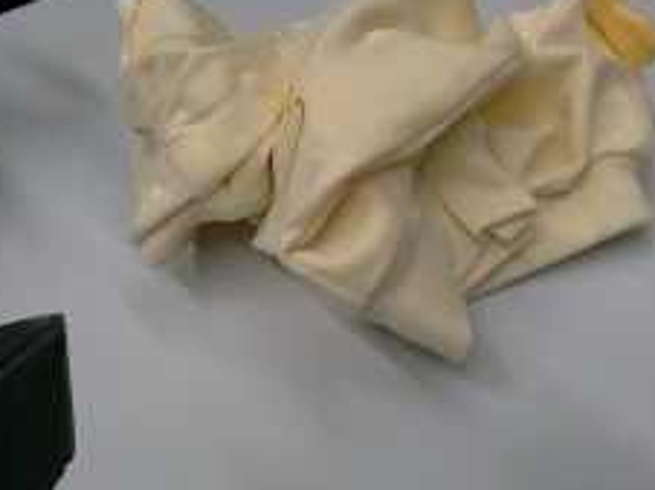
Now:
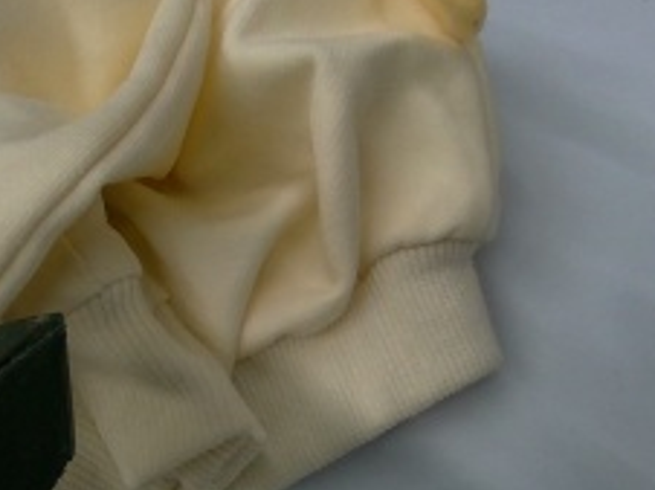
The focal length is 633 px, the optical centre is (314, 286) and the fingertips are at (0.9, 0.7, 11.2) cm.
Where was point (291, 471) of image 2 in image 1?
[541, 260]
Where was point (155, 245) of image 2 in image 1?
[490, 129]
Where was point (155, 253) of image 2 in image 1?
[490, 133]
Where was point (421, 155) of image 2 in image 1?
[618, 115]
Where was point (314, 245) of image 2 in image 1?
[561, 149]
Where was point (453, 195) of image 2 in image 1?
[635, 133]
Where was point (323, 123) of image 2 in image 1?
[582, 83]
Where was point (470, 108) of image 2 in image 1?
[643, 99]
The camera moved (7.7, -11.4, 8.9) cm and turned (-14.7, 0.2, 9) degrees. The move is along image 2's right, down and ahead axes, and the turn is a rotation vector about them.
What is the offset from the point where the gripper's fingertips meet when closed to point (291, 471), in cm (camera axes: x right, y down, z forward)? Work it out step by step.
Same point in image 1: (541, 260)
Lens distortion: small
With the camera's turn undone = (541, 260) rotated by (14.7, -0.2, -9) degrees = (530, 55)
Parallax in y = 55 - 471 = -416 px
Pixels from centre = 55 - 286 = -231 px
Depth = (focal length * move down - pixels from centre * move ahead) / parallax = (633 * (-11.4) - (-231) * 8.9) / (-416) = (-7216.2 - (-2055.9)) / (-416) = -5160.3 / (-416) = 12.4 cm
Right of the camera = (x - centre x) * depth / focal length = (291 - 314) * 12.4 / 633 = -0.5 cm
Down from the camera = (y - centre y) * depth / focal length = (471 - 286) * 12.4 / 633 = 3.6 cm
Offset = (right, down, depth) - fingertips = (-0.5, 3.6, 12.4) - (0.9, 0.7, 11.2) = (-1.4, 2.9, 1.2) cm
Between the fingers? no
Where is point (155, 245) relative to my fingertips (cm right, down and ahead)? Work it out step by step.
Same point in image 1: (490, 129)
Lens distortion: small
With the camera's turn undone = (490, 129) rotated by (14.7, -0.2, -9) degrees = (464, -89)
Parallax in y = -89 - 245 = -334 px
Pixels from centre = -89 - 286 = -375 px
Depth = (focal length * move down - pixels from centre * move ahead) / parallax = (633 * (-11.4) - (-375) * 8.9) / (-334) = (-7216.2 - (-3337.5)) / (-334) = -3878.7 / (-334) = 11.6 cm
Right of the camera = (x - centre x) * depth / focal length = (155 - 314) * 11.6 / 633 = -2.9 cm
Down from the camera = (y - centre y) * depth / focal length = (245 - 286) * 11.6 / 633 = -0.8 cm
Offset = (right, down, depth) - fingertips = (-2.9, -0.8, 11.6) - (0.9, 0.7, 11.2) = (-3.8, -1.5, 0.4) cm
Between the fingers? maybe
